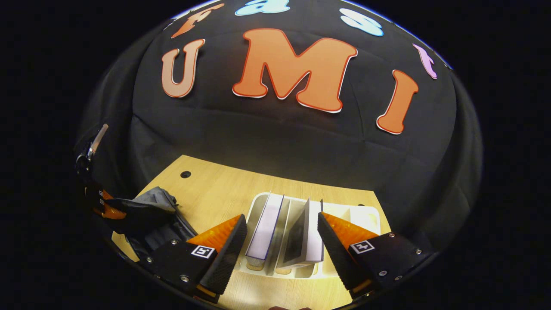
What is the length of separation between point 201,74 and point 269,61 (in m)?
0.25

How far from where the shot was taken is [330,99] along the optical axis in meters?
0.37

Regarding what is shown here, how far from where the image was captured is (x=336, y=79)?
0.32 meters

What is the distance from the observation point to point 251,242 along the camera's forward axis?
161 mm

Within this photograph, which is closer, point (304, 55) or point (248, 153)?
point (304, 55)

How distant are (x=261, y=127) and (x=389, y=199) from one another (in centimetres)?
92.8

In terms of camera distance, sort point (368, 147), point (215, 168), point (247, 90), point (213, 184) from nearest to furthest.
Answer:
point (247, 90) → point (368, 147) → point (213, 184) → point (215, 168)

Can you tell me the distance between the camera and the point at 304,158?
21.86 inches

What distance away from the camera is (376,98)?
0.33m

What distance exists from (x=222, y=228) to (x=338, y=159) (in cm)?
52.5

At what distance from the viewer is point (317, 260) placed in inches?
5.31

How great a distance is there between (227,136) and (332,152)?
1.399 feet

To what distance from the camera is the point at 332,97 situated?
36.3cm

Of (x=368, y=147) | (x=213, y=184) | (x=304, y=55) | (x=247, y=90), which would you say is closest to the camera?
(x=304, y=55)

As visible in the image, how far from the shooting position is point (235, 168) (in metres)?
0.65

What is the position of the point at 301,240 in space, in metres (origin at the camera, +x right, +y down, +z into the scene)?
(0.042, 0.159, 0.197)

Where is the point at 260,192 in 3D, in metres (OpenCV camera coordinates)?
(-0.067, 0.152, 0.544)

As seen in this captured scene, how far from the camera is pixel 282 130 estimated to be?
1.586ft

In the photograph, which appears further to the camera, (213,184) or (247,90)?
(213,184)

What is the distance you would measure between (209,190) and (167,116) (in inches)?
18.55

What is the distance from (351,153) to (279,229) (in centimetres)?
41.4

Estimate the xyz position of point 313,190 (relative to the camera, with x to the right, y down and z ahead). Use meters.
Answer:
(0.163, 0.161, 0.596)

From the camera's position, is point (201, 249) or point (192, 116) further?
point (192, 116)
